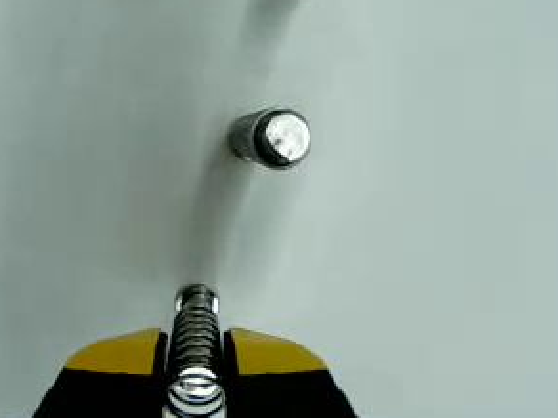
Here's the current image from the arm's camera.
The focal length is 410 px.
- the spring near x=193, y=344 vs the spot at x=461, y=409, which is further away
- The spot at x=461, y=409.
